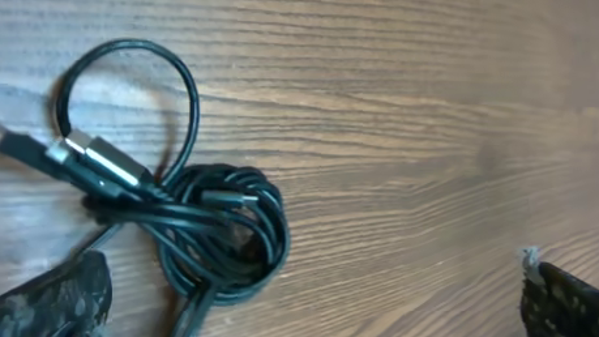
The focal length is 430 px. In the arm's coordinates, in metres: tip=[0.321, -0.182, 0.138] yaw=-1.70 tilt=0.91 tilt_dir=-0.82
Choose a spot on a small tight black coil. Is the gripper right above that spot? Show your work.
Small tight black coil: pixel (223, 235)
Spot straight below the gripper: (129, 241)
Gap right in the picture ≈ 0.044 m
Gap up in the picture ≈ 0.003 m
Picture right, in the arm's axes = (cos(yaw), sin(yaw)) = (cos(-1.70), sin(-1.70)) = (-0.129, -0.992)
Picture up, in the arm's axes = (-sin(yaw), cos(yaw)) = (0.992, -0.129)
Move = gap right × picture right + gap up × picture up = 0.044 × (-0.129, -0.992) + 0.003 × (0.992, -0.129) = (-0.003, -0.044) m
Target = tip + move = (0.321, -0.182) + (-0.003, -0.044) = (0.318, -0.226) m
Length of the move = √((-0.003)² + (-0.044)²) = 0.044 m
Lined up (within 0.02 m)? 0.044 ≥ 0.02, so no
